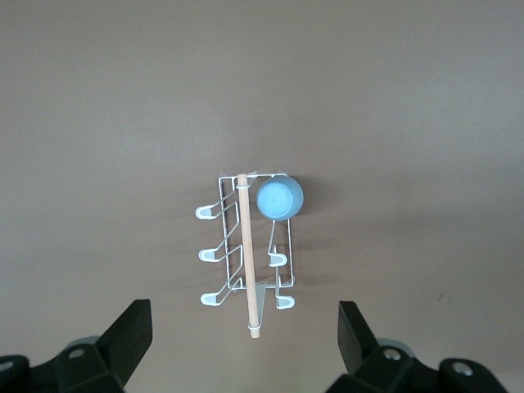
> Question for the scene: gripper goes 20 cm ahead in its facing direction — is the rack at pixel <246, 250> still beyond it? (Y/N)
Y
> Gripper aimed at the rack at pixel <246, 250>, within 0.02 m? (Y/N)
N
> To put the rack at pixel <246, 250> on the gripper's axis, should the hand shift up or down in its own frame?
down
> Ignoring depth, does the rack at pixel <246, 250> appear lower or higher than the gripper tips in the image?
higher
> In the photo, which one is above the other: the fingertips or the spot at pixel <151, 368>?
the fingertips
